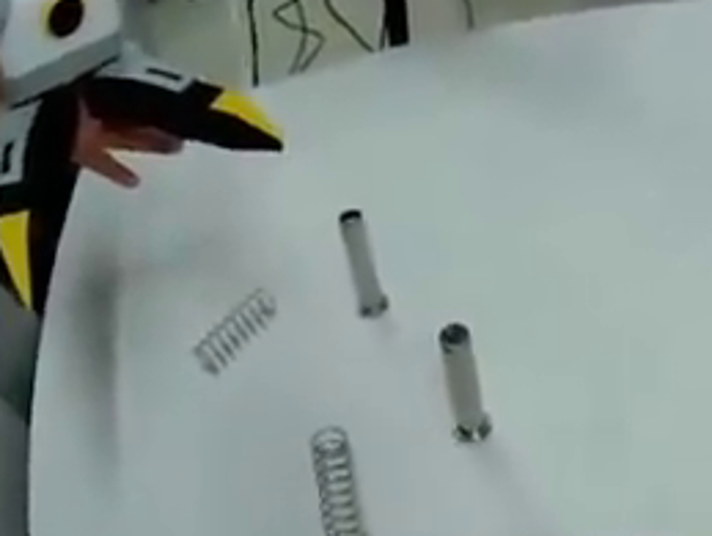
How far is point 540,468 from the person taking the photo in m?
0.211

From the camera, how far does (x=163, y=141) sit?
34.4 cm

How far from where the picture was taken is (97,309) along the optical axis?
375mm

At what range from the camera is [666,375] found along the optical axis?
8.97 inches

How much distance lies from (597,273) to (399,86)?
0.338 metres

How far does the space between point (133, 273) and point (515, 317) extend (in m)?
0.269

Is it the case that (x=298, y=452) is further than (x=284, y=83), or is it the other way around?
(x=284, y=83)

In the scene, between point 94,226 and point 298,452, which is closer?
point 298,452

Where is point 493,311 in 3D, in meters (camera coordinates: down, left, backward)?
(0.022, -0.069, -0.287)

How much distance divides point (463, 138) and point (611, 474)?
0.305 metres

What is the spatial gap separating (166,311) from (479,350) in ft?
0.649

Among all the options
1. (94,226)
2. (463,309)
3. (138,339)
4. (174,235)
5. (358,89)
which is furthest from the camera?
(358,89)

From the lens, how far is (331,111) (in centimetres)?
54.2

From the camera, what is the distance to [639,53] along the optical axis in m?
0.548

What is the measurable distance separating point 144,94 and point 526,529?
293 millimetres

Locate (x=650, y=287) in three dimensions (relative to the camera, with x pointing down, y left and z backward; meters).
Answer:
(0.009, -0.151, -0.274)

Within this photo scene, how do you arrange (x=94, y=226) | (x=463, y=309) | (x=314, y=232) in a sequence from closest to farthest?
1. (x=463, y=309)
2. (x=314, y=232)
3. (x=94, y=226)

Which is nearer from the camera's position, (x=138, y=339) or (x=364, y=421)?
(x=364, y=421)

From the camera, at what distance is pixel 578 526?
18.7 cm

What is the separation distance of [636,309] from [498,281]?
75 millimetres

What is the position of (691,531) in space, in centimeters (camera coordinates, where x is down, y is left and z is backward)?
(9.8, -11.5, -16.9)

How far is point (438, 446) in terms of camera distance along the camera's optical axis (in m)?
0.232

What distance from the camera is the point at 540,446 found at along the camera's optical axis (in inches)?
8.63
